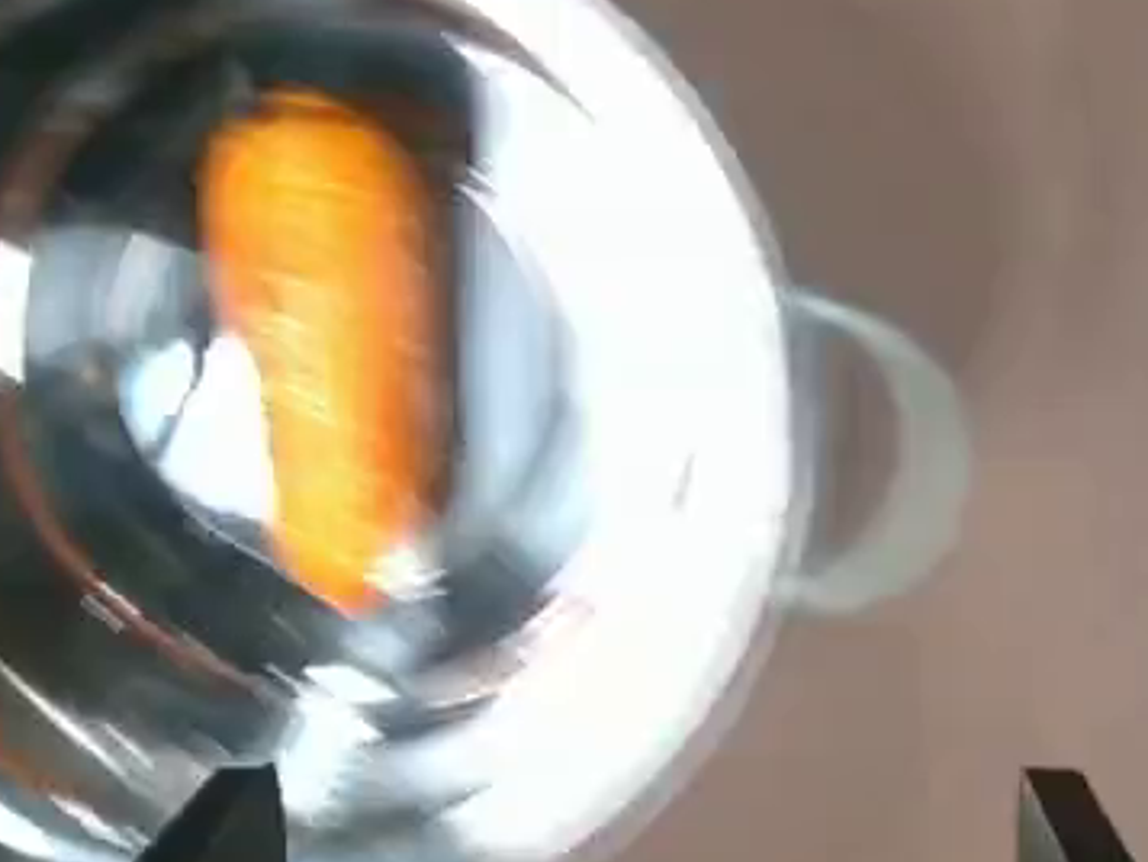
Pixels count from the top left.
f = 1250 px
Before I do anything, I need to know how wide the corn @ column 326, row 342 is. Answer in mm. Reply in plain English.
Maybe 50 millimeters.

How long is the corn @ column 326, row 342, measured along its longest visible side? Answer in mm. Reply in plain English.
Approximately 145 millimeters.

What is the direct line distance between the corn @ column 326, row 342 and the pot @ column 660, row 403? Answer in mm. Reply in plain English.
Somewhere around 90 millimeters.

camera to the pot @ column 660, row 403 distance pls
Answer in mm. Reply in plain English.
Looks like 346 millimeters.

